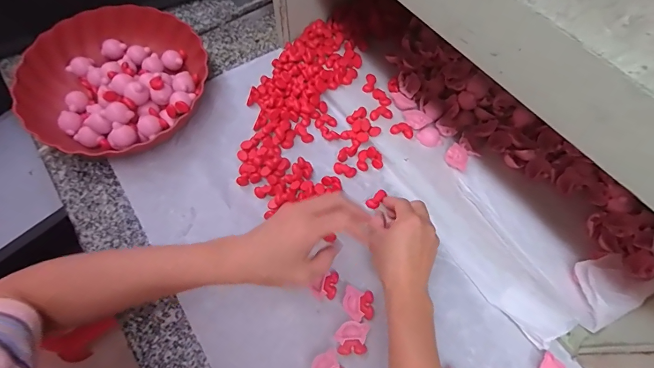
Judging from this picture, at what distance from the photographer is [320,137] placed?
1.702ft

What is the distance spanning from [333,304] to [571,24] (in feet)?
1.117

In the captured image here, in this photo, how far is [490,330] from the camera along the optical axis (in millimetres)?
408

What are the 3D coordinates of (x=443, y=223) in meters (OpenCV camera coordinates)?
(0.145, 0.049, 0.451)

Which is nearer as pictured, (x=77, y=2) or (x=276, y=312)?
(x=276, y=312)

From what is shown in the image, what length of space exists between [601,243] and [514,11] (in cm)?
34.3

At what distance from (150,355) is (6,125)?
28.86 inches

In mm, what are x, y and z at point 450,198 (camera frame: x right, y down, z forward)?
(158, 19, 460)

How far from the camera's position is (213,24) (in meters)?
0.608

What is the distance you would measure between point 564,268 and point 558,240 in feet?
0.119

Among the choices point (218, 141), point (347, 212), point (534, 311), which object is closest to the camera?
point (347, 212)

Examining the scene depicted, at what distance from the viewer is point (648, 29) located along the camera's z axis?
8.39 inches

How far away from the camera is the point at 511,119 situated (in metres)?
0.490

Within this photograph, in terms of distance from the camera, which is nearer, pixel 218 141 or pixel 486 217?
pixel 486 217

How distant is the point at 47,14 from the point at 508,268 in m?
0.727

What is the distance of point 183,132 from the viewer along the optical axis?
51.0cm

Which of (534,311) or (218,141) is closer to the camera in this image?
(534,311)

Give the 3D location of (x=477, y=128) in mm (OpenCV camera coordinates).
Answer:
(209, -78, 504)

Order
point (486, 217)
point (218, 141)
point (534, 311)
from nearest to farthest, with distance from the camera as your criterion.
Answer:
point (534, 311) → point (486, 217) → point (218, 141)

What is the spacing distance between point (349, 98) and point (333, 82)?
1.33 inches

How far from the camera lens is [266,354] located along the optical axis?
0.401m

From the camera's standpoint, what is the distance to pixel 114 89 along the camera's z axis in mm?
476

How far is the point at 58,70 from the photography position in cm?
52.1
